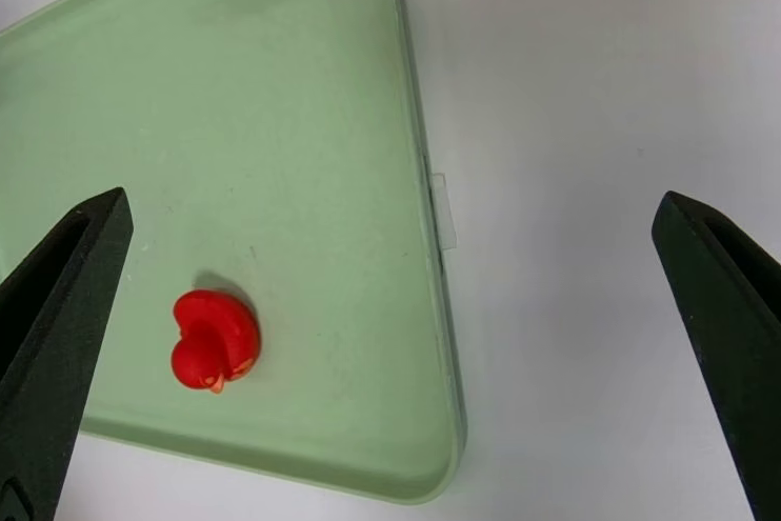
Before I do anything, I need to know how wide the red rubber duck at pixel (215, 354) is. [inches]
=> Roughly 1.6in
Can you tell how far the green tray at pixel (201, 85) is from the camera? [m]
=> Roughly 0.343m
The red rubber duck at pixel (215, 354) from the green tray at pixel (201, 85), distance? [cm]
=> Roughly 13.4cm
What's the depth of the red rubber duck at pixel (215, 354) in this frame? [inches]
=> Roughly 13.0in
